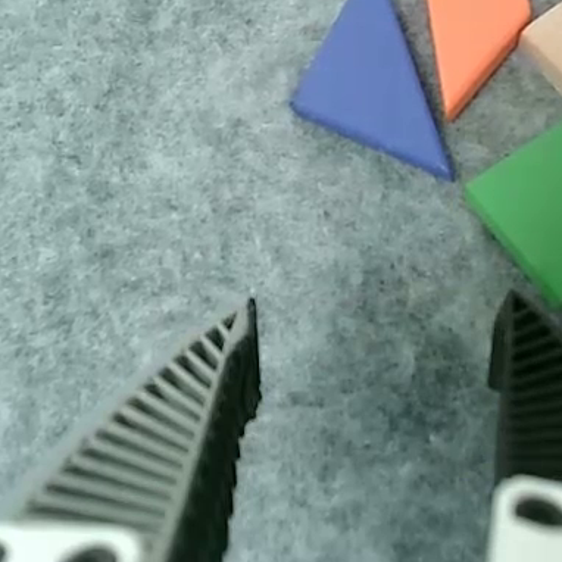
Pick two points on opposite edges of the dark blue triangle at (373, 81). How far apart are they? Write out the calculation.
Real size ≈ 3.3 cm
Edges: (295, 111), (416, 66)
Apparent size = √((416 - 295)² + (111 - 66)²) = 129 px
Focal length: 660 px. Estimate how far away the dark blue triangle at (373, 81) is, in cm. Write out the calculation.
Distance from the camera = focal length × real size / apparent size = 660 × 3.3 / 129 = 16.9 cm
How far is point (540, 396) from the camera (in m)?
0.10
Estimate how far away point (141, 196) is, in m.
0.18
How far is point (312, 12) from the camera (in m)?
0.19
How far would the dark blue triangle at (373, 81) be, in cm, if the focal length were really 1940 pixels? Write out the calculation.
Distance from the camera = focal length × real size / apparent size = 1940 × 3.3 / 129 = 49.6 cm
